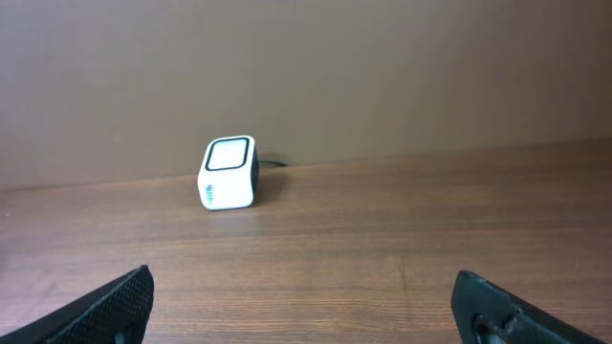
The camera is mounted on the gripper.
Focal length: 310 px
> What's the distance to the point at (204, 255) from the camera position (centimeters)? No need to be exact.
42
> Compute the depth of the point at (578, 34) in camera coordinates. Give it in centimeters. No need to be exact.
50
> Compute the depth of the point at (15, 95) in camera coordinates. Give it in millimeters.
634
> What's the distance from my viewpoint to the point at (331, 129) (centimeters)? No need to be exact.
61
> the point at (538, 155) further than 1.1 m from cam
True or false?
False
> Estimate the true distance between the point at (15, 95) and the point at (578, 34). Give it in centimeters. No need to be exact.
105
